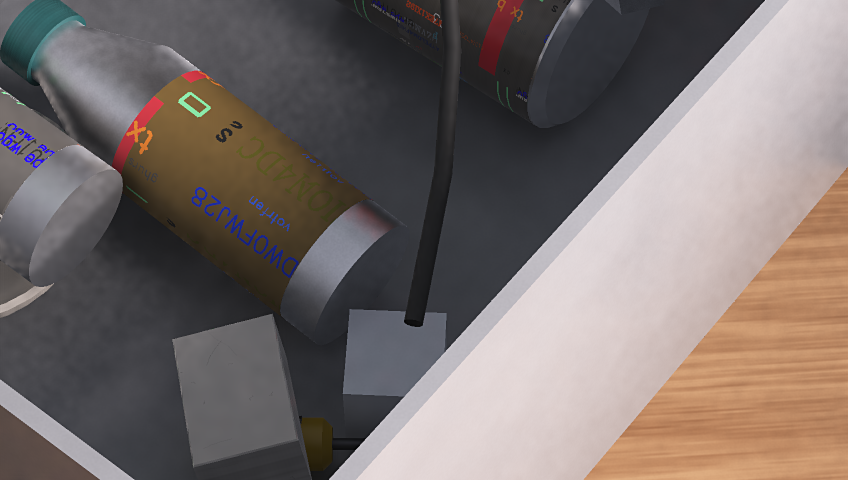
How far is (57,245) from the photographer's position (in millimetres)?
779

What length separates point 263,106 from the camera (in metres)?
0.873

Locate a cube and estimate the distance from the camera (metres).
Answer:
(385, 363), 0.775 metres

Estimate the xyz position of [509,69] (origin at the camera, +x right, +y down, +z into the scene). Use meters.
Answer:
(0.030, -0.059, 0.822)

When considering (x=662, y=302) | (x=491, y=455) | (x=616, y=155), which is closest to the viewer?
(x=491, y=455)

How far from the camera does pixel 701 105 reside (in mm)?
670

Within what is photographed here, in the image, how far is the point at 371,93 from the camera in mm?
876

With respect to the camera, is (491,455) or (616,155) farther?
(616,155)

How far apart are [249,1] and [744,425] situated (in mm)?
254

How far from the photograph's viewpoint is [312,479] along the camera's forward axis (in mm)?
788

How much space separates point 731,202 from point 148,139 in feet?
0.645

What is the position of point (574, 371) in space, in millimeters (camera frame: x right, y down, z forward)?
(45, 40, 711)

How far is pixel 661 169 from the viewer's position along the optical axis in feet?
2.206

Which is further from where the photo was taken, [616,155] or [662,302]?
[616,155]

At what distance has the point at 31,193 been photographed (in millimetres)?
764

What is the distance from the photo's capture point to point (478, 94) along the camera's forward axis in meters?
0.875

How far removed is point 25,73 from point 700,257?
0.246 meters

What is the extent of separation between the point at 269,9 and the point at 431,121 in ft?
0.267
